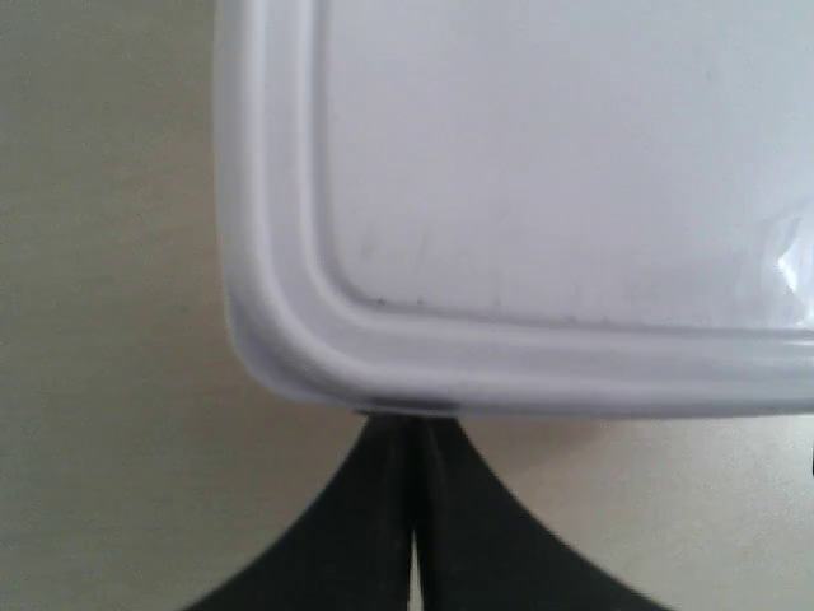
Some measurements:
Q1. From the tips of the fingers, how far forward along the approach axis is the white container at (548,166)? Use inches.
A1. 3.1in

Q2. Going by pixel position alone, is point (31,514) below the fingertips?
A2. Yes

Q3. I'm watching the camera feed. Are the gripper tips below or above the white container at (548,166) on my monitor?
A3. Below

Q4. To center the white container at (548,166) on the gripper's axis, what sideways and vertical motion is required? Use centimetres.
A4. Right: 3.9cm and up: 3.9cm

